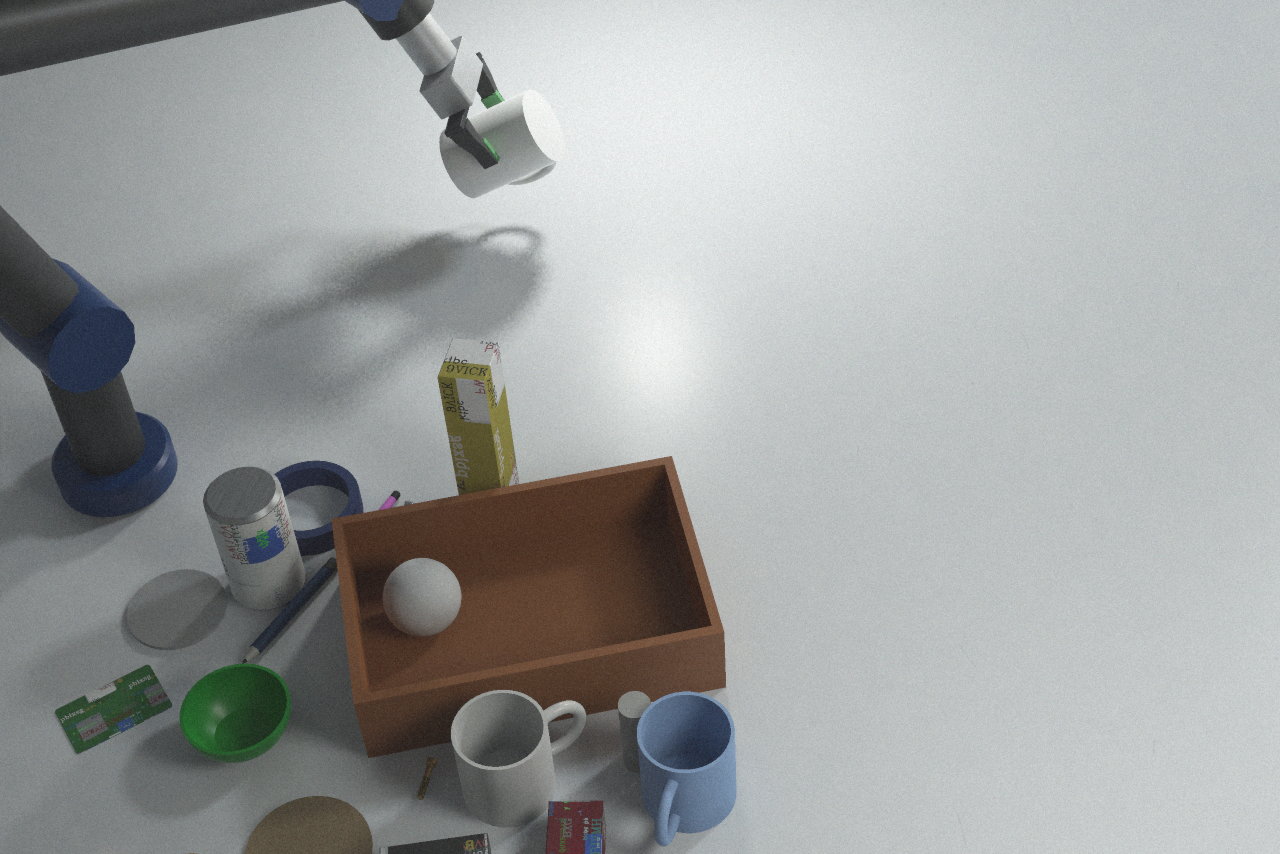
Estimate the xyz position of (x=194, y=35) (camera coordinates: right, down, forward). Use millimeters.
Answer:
(-537, -472, 2295)

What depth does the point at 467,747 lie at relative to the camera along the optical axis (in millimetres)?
1515

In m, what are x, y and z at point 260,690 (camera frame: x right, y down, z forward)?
(-0.317, 0.220, 1.589)

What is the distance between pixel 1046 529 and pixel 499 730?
0.52 meters

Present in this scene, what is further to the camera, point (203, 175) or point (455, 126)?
point (203, 175)

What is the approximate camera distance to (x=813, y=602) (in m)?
1.64

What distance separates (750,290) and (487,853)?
697 mm

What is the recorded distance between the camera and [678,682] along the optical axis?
1.57 meters

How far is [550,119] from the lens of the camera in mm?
1930

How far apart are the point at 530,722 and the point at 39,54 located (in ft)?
2.14

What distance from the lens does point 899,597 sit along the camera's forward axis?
1.64m

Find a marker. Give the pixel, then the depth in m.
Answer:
(291, 609), 1.655 m

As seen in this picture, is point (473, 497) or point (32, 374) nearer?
point (473, 497)

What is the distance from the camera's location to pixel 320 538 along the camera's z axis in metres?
1.70

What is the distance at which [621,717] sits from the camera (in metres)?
1.49

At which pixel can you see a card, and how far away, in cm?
(113,709), 160.2 cm

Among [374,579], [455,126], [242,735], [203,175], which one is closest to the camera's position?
[242,735]

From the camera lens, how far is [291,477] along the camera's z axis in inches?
69.02

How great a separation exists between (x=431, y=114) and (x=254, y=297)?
33.9cm
